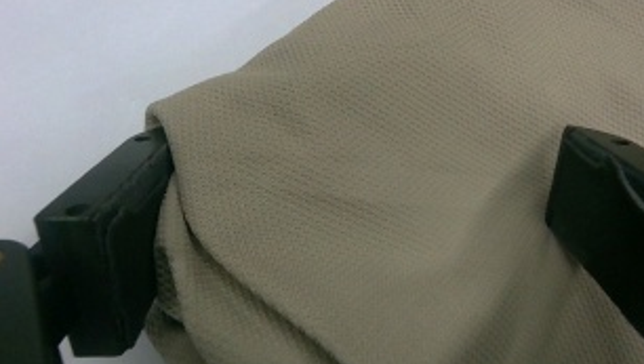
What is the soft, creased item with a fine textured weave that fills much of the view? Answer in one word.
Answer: Fabric
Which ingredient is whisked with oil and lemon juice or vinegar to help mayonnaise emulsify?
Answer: Egg yolk
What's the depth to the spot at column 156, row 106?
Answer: 9.0 cm.
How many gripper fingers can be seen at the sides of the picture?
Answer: Two fingers
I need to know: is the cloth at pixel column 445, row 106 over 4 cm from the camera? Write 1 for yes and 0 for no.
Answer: 1
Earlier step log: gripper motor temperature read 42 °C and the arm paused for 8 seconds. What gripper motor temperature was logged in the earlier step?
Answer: The gripper motor temperature was logged as 42 °C.
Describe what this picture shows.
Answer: A folded piece of khaki textured fabric lies on a pale surface between the two black fingers of a gripper.
